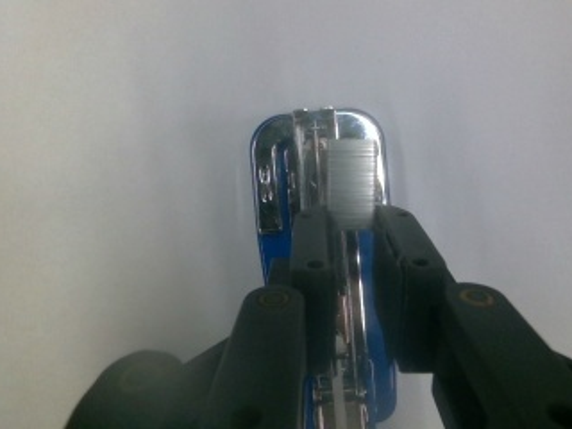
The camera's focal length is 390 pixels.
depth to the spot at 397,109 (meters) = 0.17
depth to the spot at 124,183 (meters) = 0.18
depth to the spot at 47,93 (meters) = 0.18
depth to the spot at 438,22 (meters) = 0.16
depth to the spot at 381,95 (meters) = 0.17
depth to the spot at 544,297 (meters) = 0.16
